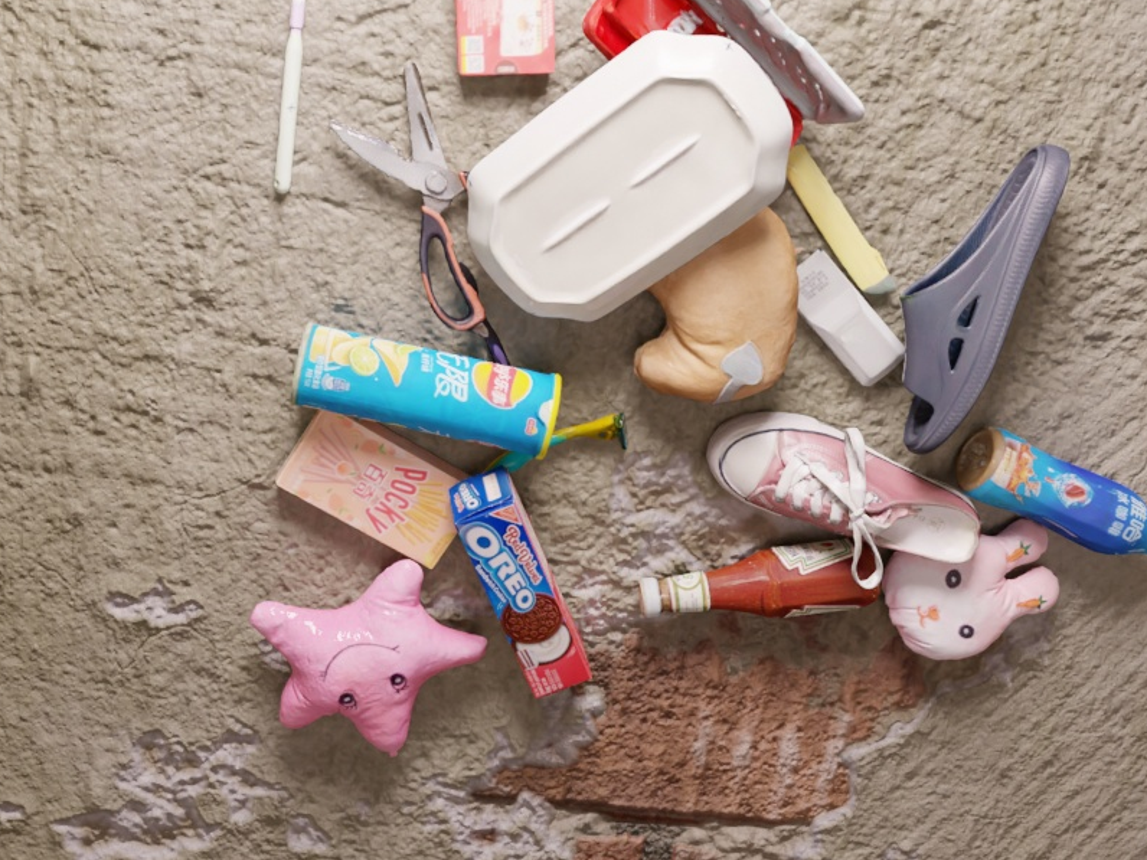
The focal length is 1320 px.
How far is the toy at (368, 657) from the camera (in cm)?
114.9
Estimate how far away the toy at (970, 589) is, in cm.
117.4
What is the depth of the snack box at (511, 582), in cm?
112.7
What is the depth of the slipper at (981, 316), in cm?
107.3
